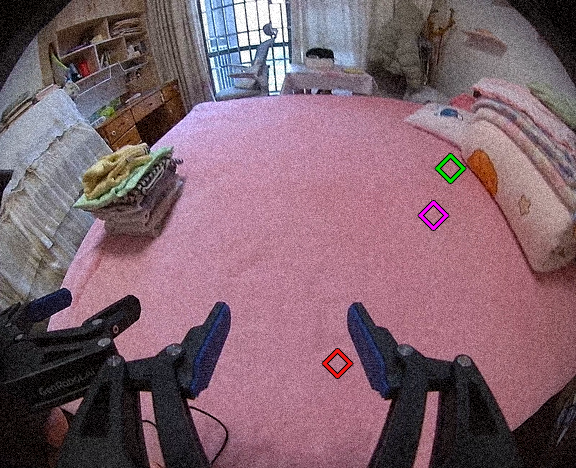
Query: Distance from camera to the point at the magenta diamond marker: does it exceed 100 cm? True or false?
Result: false
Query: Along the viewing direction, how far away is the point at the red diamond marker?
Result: ~35.2 cm
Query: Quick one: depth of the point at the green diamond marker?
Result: ~68.3 cm
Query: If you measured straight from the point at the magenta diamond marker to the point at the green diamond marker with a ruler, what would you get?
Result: ~35.4 cm
